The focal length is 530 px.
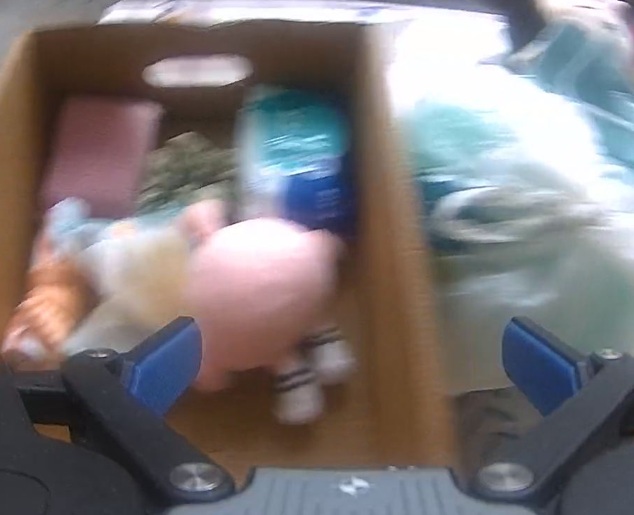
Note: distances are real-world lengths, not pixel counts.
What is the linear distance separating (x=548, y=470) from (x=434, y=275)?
9.45 inches

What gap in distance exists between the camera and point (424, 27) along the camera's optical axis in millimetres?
514

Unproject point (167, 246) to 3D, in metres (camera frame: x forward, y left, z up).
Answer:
(0.346, 0.101, 0.006)

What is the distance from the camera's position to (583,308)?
0.27 metres

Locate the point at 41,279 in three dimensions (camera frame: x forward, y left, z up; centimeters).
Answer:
(33.5, 19.5, -2.0)

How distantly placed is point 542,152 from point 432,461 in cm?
17.4

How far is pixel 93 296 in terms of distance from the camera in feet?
1.11

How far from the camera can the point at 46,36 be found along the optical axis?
347 millimetres

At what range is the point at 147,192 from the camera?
1.264ft

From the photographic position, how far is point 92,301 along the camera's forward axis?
13.40 inches

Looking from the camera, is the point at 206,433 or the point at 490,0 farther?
the point at 490,0

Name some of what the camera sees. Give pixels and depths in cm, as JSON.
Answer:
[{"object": "orange striped cloth", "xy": [52, 305], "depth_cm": 32.6}, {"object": "open cardboard box", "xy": [404, 214], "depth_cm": 29.0}, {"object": "pink plush toy", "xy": [263, 277], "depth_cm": 30.6}, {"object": "wipes pack", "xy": [294, 159], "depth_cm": 37.5}, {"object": "green scrunchie", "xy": [185, 164], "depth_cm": 39.1}]

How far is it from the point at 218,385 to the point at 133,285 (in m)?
0.08

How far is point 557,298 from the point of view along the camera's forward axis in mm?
266

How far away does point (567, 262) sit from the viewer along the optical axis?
10.47 inches

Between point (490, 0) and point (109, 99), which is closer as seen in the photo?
point (109, 99)

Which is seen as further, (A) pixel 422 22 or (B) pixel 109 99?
(A) pixel 422 22

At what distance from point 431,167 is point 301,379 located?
154 mm
